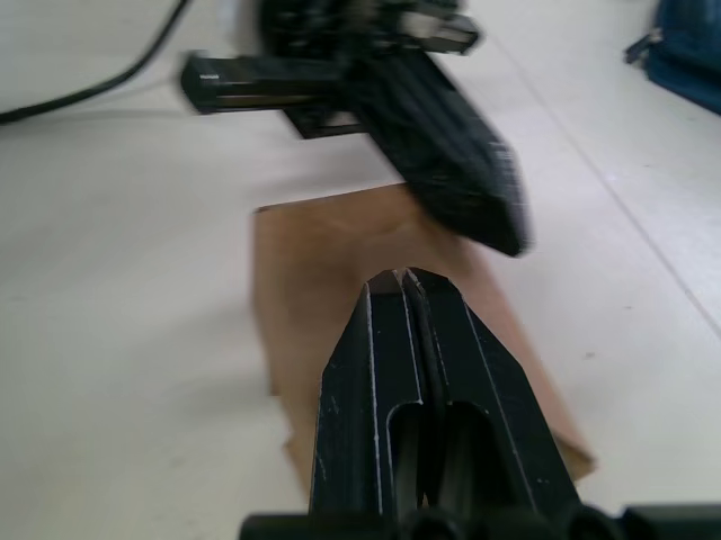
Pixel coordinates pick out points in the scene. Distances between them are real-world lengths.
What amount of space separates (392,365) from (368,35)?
0.375 ft

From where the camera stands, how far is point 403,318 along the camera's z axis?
0.07 meters

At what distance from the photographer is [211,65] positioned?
113mm

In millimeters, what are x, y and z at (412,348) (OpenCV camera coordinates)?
(8, 12, 69)

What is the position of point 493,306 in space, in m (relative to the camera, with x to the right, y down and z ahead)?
(0.039, 0.011, 0.129)

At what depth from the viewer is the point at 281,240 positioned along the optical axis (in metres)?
0.12

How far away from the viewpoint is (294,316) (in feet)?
0.36

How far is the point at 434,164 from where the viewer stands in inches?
5.05

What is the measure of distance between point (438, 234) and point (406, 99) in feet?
0.14

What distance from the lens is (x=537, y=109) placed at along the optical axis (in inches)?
11.95

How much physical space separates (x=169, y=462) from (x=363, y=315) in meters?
0.11

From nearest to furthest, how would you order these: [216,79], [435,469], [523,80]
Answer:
1. [435,469]
2. [216,79]
3. [523,80]

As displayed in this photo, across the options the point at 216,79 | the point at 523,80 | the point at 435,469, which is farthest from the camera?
the point at 523,80

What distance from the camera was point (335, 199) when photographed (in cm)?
12.6

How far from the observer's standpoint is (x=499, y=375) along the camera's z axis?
0.07m

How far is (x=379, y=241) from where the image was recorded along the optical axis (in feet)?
0.40

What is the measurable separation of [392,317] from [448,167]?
0.218ft

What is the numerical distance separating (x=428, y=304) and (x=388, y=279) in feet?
0.06

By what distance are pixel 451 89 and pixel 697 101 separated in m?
0.33

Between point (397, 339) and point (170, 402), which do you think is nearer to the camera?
point (397, 339)

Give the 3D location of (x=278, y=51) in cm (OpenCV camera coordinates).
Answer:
(-2.6, -6.8, 13.9)
